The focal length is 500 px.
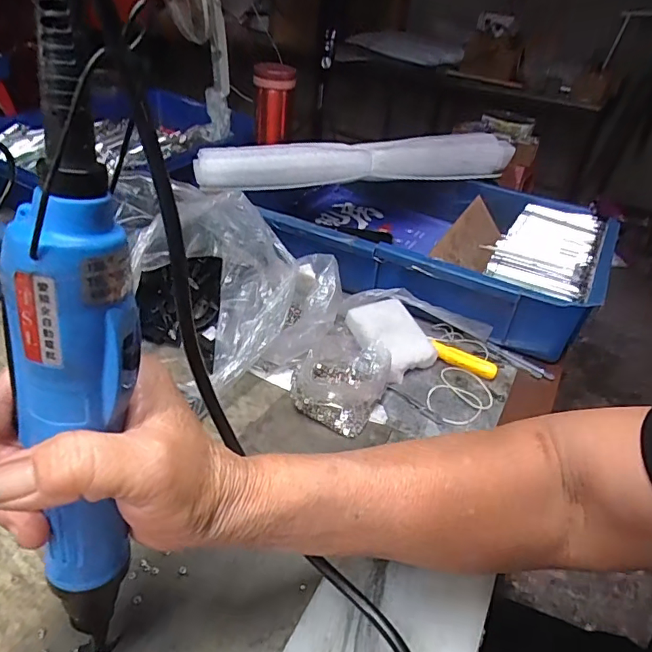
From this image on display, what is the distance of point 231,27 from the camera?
167.7cm

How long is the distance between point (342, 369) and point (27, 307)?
1.072 ft

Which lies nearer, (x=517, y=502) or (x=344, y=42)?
(x=517, y=502)

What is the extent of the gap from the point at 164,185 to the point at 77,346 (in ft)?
0.27

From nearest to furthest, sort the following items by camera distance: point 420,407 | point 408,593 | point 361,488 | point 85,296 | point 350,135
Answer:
point 85,296 < point 361,488 < point 408,593 < point 420,407 < point 350,135

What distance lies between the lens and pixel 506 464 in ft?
0.83

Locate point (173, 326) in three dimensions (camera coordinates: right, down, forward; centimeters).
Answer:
(-14.8, 0.1, 48.3)

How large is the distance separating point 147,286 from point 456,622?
0.39m

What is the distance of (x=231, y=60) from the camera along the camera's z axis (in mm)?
1748

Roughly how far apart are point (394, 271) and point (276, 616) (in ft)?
1.09

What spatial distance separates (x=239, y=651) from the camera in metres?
0.28

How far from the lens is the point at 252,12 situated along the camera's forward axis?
1756 millimetres

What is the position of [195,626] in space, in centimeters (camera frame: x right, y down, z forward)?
(-7.4, 17.1, 28.3)

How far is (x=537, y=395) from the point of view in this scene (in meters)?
0.48

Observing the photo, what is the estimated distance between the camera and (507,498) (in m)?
0.25

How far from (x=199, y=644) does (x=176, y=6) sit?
1782mm

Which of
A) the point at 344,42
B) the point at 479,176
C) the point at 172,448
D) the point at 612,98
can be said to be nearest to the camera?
the point at 172,448

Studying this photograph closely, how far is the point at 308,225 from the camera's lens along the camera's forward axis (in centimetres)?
53.8

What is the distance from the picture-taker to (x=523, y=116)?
1.44 meters

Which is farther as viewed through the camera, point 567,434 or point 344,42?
point 344,42

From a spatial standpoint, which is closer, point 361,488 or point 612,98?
point 361,488

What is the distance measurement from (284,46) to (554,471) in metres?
1.77

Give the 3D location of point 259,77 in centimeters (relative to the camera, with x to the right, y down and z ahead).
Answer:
(-8.7, -32.6, 65.2)
